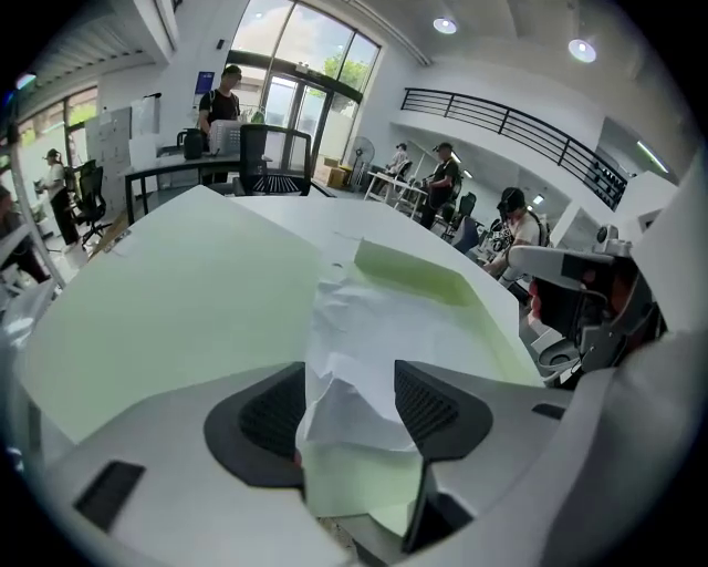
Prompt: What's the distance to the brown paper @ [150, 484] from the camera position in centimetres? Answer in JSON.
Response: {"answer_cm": null}

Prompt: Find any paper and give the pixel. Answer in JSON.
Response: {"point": [376, 320]}

